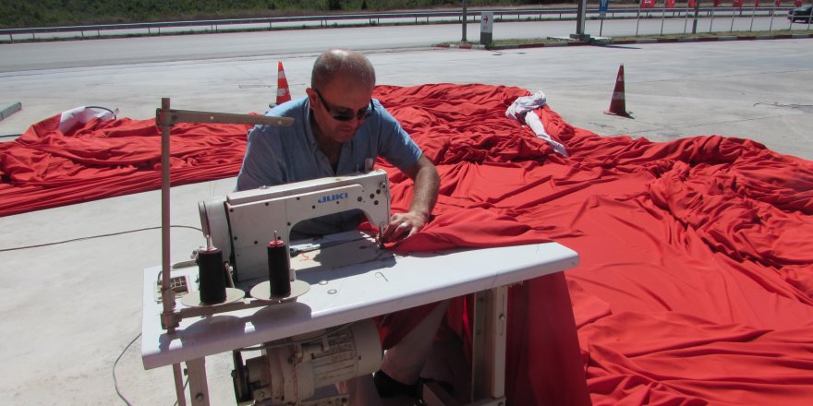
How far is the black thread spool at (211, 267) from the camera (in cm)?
130.9
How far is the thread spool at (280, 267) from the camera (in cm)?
135.2
